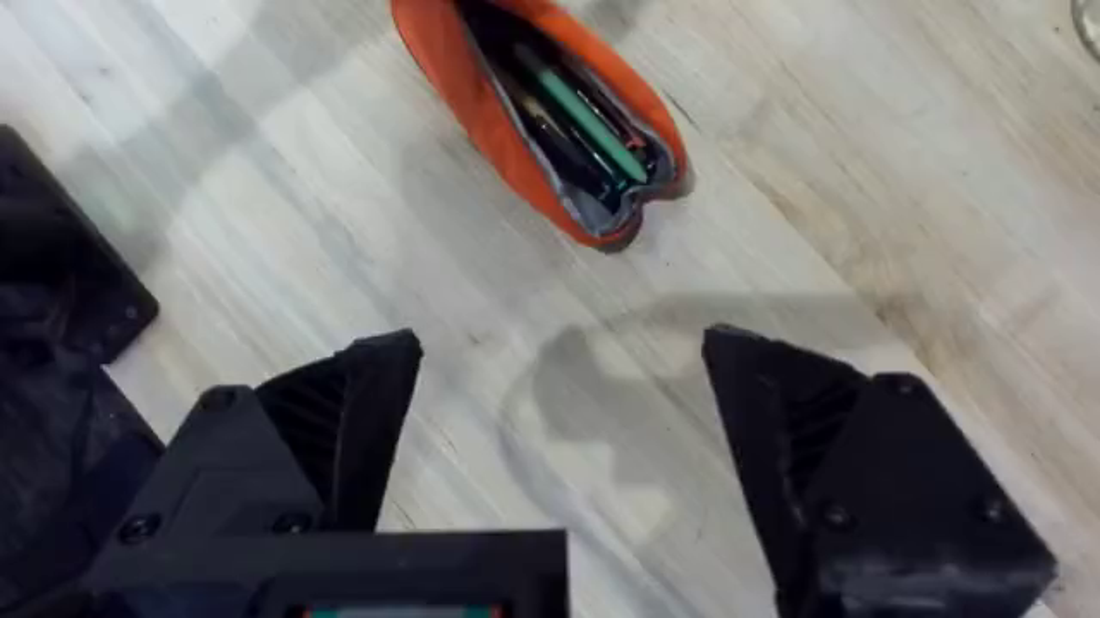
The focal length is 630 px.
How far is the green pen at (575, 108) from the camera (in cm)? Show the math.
True size ≈ 11.7 cm
Opposite edges: (516, 45), (645, 183)
Size in the image = √((645 - 516)² + (183 - 45)²) = 189 px
Distance from the camera = focal length · true size / size in the image = 630 · 11.7 / 189 = 39.0 cm
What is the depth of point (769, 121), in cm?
40.8
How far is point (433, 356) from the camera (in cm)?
44.8
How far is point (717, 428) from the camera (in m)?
0.419
